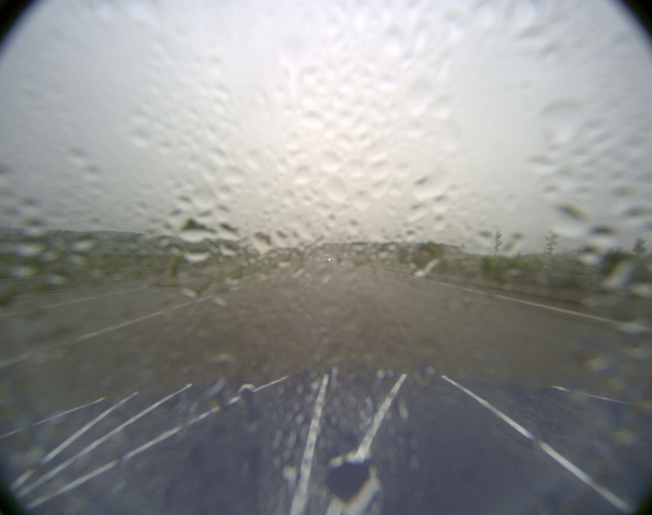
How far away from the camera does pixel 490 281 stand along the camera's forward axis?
33.5ft

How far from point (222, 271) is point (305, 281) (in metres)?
14.7

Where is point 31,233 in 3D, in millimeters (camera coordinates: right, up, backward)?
(-24233, 2195, -18771)

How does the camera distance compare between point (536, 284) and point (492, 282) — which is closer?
point (536, 284)

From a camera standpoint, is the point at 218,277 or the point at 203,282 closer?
the point at 203,282

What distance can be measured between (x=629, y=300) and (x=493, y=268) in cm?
519

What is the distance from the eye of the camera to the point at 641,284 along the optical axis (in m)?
5.59

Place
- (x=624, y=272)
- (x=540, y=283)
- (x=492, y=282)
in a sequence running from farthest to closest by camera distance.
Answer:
(x=492, y=282) > (x=540, y=283) > (x=624, y=272)

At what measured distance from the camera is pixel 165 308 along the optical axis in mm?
8388

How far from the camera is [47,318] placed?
287 inches

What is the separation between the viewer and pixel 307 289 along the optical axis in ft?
40.8

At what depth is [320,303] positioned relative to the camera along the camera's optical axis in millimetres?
8195

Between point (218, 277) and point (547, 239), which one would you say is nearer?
point (218, 277)

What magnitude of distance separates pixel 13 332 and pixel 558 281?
15439 mm

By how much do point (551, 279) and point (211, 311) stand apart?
1119cm

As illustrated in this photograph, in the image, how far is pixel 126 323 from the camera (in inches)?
252

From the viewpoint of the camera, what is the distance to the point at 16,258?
679 inches

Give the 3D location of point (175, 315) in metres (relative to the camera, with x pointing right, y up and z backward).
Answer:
(-4.80, -1.74, -7.26)

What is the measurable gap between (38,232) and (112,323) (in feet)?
73.4

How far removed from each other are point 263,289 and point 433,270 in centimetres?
1125

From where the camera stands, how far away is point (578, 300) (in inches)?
258

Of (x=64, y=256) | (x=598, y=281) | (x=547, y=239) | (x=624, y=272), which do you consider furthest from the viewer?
(x=547, y=239)

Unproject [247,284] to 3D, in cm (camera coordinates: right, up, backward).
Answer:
(-550, -166, -1573)
